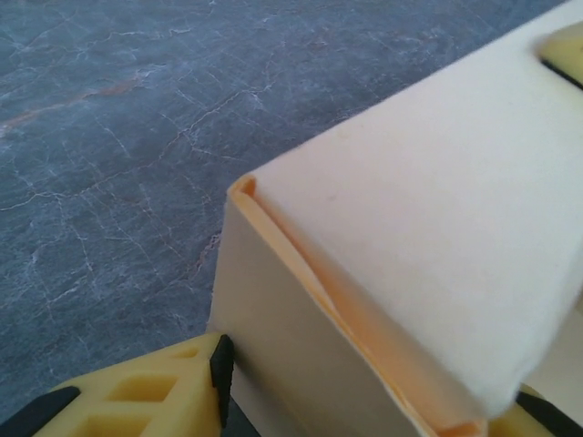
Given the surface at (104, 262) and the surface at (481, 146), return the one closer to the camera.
The surface at (481, 146).
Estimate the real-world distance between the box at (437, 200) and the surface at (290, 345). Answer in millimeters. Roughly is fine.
38 millimetres.
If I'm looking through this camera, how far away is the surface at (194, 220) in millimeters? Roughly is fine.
156 millimetres.
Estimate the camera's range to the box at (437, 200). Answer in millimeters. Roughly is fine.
60 millimetres.
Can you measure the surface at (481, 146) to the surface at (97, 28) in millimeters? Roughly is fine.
228 millimetres.
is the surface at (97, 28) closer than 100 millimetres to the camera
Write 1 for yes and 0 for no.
0
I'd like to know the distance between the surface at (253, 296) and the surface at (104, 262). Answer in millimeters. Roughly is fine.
93 millimetres.
